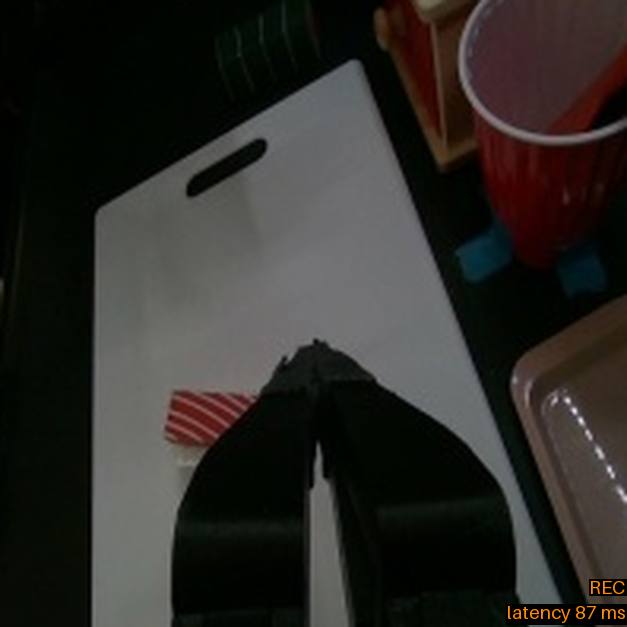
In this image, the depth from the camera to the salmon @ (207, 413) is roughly 34.7 centimeters.
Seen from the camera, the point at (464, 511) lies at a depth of 7.5 centimeters.
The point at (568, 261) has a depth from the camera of 33.0 centimeters.
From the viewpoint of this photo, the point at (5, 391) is 45.4 centimeters away.
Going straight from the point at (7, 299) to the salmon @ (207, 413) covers 30.4 centimeters.
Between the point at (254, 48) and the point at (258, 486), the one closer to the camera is the point at (258, 486).
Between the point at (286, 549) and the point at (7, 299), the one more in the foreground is the point at (286, 549).
